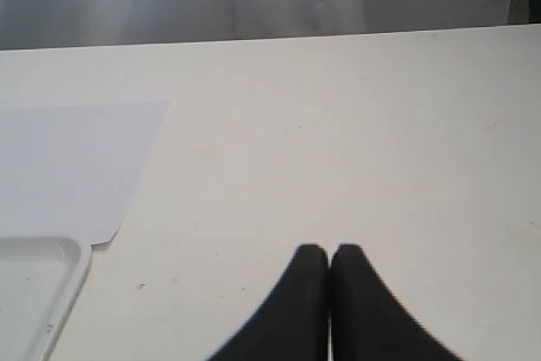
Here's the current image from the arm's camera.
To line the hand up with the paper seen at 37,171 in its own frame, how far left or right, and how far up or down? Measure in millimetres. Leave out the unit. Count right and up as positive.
(-227, -102)
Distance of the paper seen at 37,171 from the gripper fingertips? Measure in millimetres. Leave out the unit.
424
